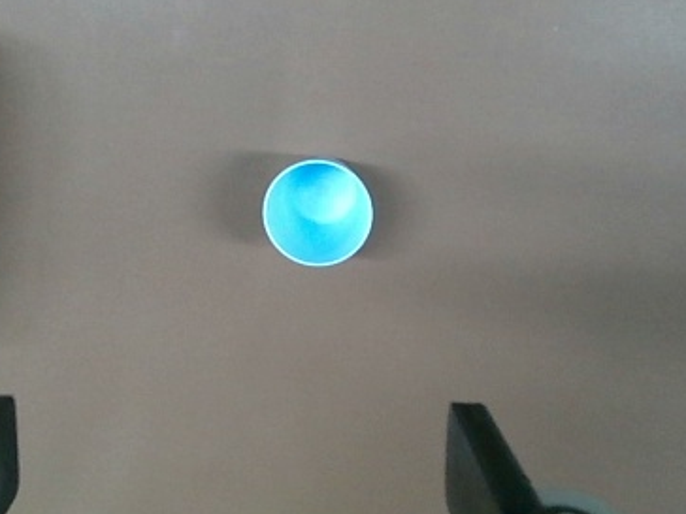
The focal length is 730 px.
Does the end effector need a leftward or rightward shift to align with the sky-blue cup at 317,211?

From what I can see, right.

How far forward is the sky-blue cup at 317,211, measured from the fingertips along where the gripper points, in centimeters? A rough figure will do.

43 cm.

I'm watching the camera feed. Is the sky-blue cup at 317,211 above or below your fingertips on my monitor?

The sky-blue cup at 317,211 appears above the fingertips in the picture.

